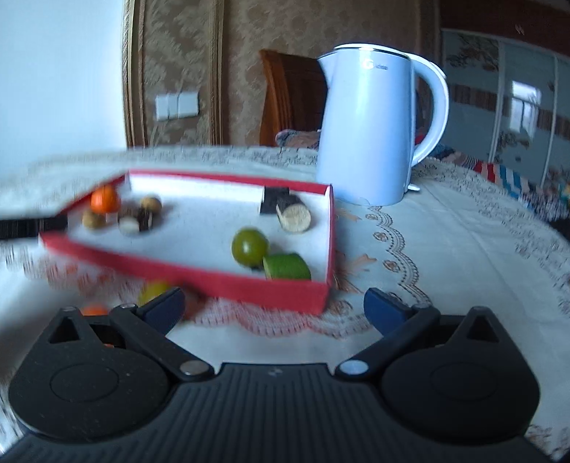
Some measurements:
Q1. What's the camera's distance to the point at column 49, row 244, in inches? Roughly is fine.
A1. around 9 inches

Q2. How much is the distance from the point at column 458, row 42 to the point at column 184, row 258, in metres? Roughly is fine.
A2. around 3.89 metres

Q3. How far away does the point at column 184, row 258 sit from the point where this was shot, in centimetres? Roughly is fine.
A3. around 25 centimetres

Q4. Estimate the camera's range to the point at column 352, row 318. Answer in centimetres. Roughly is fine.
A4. around 19 centimetres

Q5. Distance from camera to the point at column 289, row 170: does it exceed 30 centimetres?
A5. yes

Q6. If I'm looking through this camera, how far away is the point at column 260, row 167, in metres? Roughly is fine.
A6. around 0.50 metres

